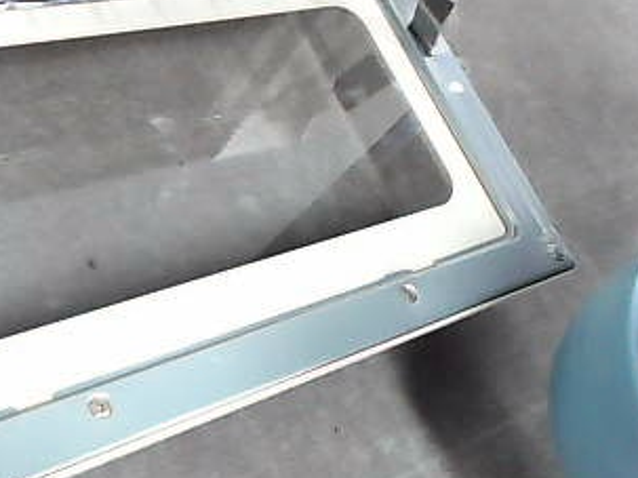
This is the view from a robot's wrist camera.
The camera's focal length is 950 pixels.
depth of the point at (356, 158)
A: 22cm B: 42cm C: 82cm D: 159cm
B
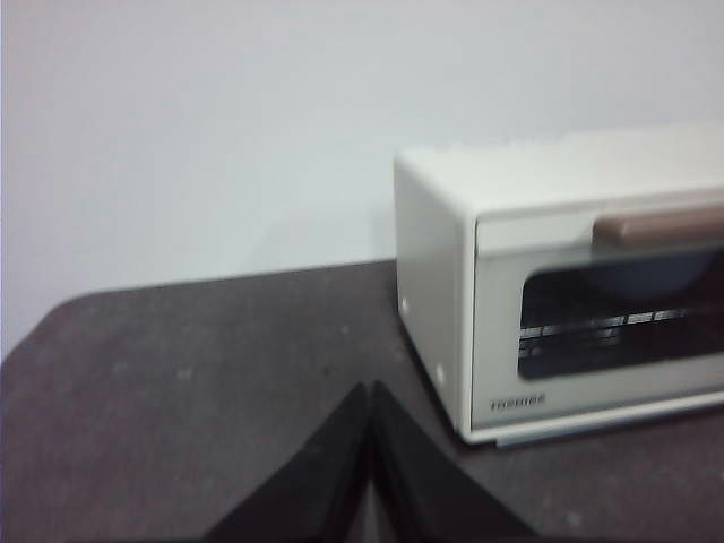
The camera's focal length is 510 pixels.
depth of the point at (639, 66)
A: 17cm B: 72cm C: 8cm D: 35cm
B
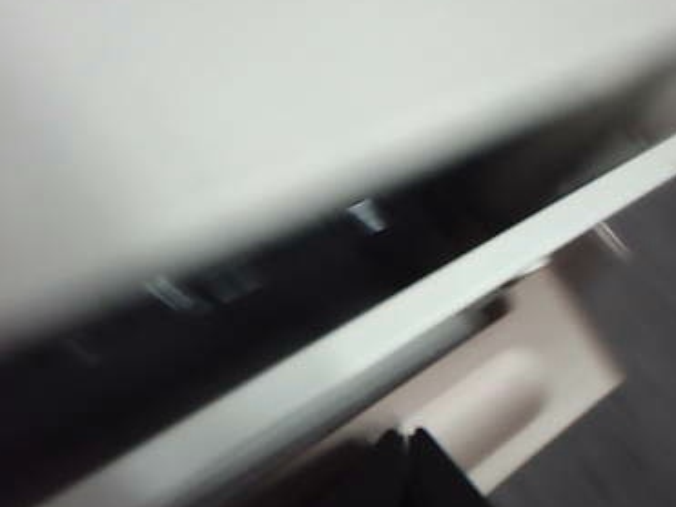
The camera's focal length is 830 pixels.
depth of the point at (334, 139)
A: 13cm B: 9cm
A
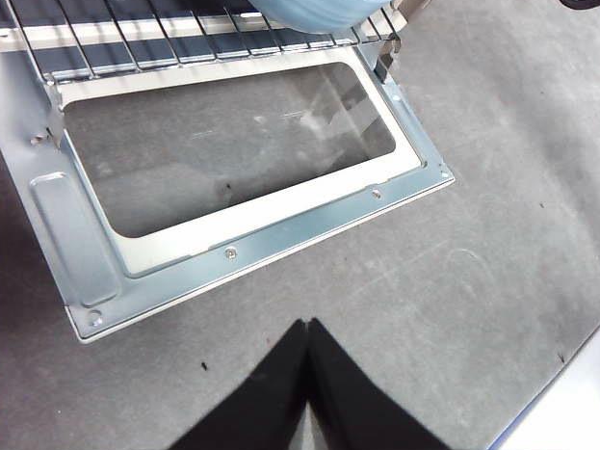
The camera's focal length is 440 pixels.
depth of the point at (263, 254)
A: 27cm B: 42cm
A
